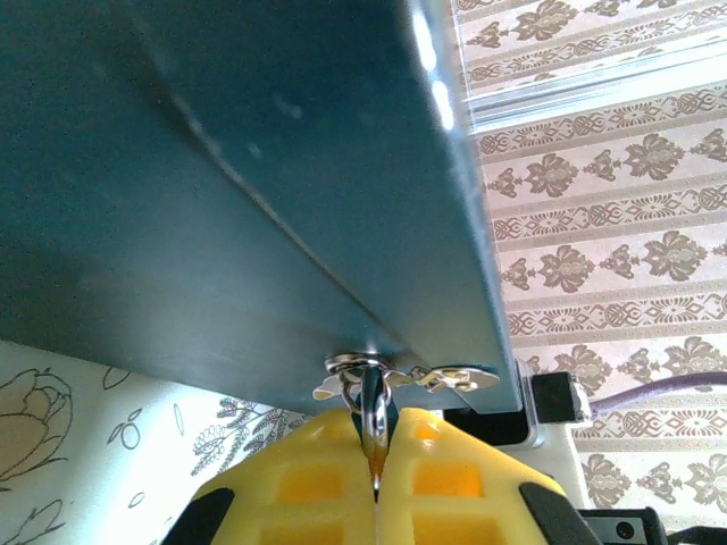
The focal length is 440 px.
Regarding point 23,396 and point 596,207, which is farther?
point 596,207

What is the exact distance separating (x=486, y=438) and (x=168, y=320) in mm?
175

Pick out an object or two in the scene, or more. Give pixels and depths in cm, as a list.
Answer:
- silver clasp (449,378): 9.9 cm
- padlock (373,409): 8.2 cm
- blue tin (227,170): 4.0 cm

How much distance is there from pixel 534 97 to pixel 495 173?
12.3cm

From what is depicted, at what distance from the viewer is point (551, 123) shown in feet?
2.182

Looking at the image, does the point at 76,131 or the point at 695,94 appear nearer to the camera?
the point at 76,131

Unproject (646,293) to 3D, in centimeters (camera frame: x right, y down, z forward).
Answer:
(37.4, 2.7, 58.7)

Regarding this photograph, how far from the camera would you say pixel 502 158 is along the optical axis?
0.680m

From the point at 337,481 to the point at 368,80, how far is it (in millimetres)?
60

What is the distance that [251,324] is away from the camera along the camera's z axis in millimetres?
73

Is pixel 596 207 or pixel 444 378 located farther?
pixel 596 207

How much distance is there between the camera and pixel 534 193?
0.657 metres

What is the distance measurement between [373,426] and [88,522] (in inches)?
2.27

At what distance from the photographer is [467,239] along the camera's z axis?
0.166ft

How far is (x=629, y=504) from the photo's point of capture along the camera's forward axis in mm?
552

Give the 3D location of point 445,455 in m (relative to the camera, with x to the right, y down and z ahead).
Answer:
(0.013, 0.030, 0.072)

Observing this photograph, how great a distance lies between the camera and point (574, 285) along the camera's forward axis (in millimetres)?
618

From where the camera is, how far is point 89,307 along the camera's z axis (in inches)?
2.52
